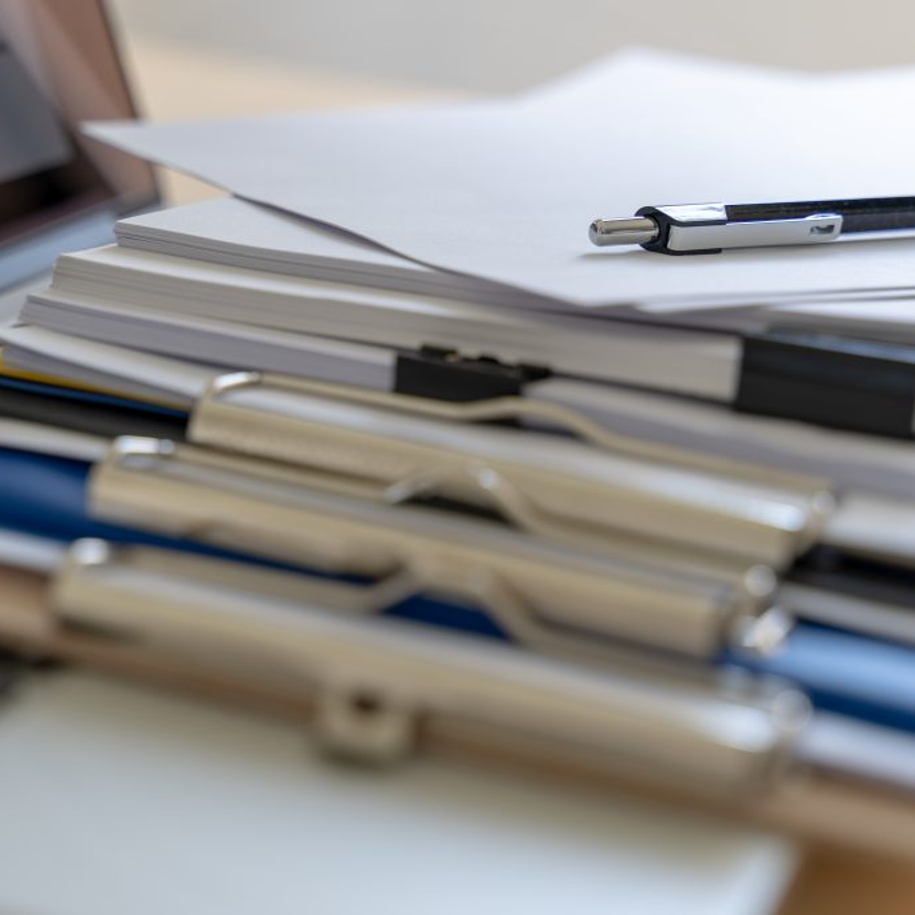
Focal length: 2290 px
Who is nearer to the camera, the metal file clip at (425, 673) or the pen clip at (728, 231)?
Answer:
the metal file clip
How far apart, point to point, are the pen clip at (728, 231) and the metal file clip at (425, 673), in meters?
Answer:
0.138 meters
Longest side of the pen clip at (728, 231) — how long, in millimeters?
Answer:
40 millimeters
